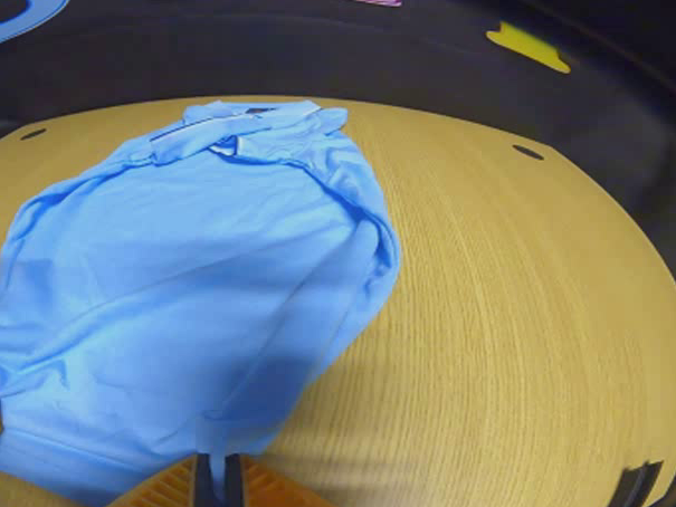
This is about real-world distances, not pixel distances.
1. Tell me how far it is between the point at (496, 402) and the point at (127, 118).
approx. 66.8cm
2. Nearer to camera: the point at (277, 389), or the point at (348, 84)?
the point at (277, 389)
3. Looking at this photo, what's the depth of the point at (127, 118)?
approx. 51.4cm
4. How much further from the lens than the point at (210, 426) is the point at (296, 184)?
approx. 17.9cm
